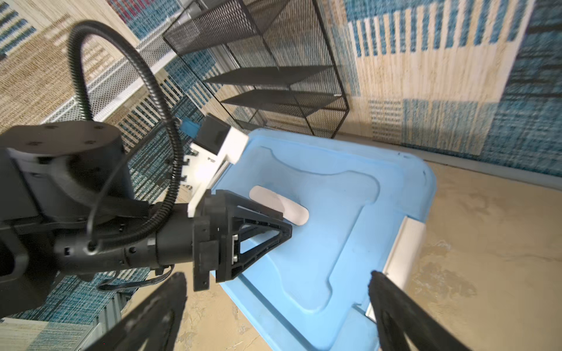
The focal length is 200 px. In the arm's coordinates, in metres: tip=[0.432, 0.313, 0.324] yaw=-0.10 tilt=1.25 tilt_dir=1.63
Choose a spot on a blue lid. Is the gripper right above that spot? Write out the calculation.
Blue lid: pixel (301, 296)
Going straight down, the gripper lands at: (340, 325)
Offset right in the image: about -0.037 m
Offset up in the image: about 0.026 m
Image right, in the arm's axes = (cos(yaw), sin(yaw)) = (cos(-0.10), sin(-0.10)) = (0.995, -0.100)
Image up, in the arm's axes = (-sin(yaw), cos(yaw)) = (0.100, 0.995)
Move = offset right * image right + offset up * image up = -0.037 * (0.995, -0.100) + 0.026 * (0.100, 0.995) = (-0.034, 0.030) m
Goal = tip + move = (0.432, 0.313) + (-0.034, 0.030) = (0.398, 0.343) m
Length of the move = sqrt((-0.034)^2 + 0.030^2) = 0.045 m
Lined up (within 0.02 m)? 0.045 >= 0.02, so no
